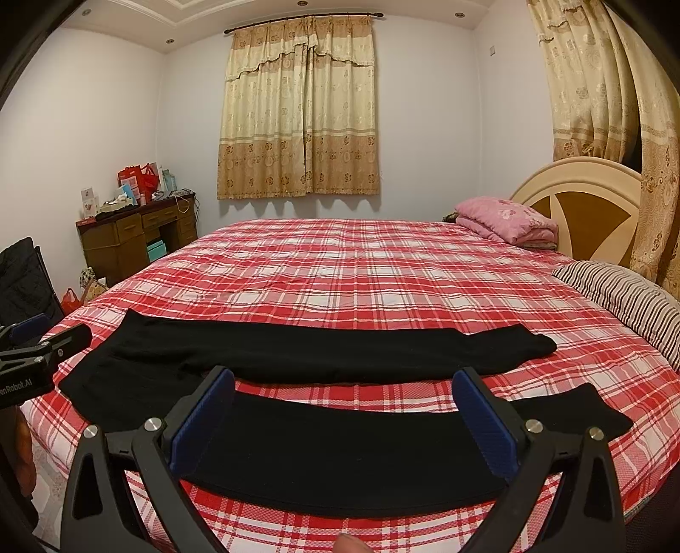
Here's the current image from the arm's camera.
| real distance the spot at <275, 144> to the pants at pixel <340, 349> | 87.1 in |
| the spot at <385, 162> distance from the spot at <473, 181> | 33.7 in |
| depth gap the pants at pixel <340, 349> vs the spot at <182, 407> | 12.5 in |
